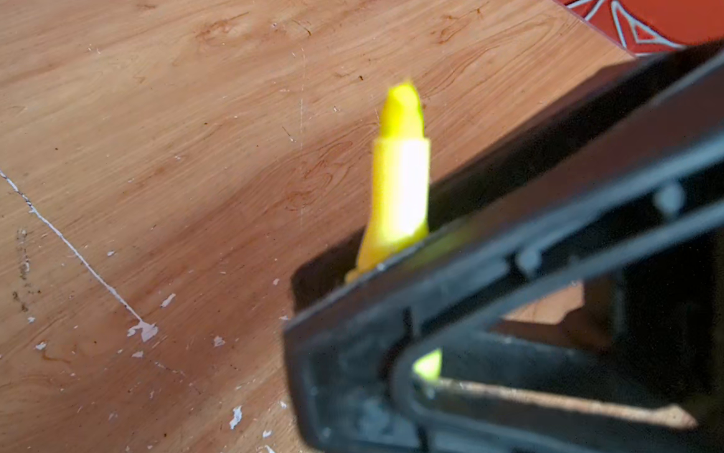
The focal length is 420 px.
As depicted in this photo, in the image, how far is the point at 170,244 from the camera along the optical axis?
297 mm

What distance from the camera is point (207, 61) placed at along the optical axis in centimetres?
38.7

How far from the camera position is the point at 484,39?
45.2 centimetres

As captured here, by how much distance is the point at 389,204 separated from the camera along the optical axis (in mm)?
64

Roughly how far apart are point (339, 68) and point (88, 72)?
0.215 metres

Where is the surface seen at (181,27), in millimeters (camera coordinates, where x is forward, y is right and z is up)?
(405, -170, 176)

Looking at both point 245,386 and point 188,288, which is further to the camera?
point 188,288

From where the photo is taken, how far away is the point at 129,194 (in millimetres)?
313

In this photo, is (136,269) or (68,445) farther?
(136,269)

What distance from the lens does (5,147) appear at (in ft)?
1.054

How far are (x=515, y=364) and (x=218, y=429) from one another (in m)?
0.216

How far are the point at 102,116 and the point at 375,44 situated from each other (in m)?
0.253

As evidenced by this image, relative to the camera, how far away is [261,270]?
295 mm

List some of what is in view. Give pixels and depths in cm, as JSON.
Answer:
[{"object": "yellow pen", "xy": [398, 190], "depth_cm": 6.4}]

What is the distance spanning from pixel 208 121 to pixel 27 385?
20.8 centimetres

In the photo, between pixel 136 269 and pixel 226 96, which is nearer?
pixel 136 269

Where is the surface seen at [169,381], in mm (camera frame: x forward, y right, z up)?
(255, -114, -86)

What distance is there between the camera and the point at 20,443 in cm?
23.3
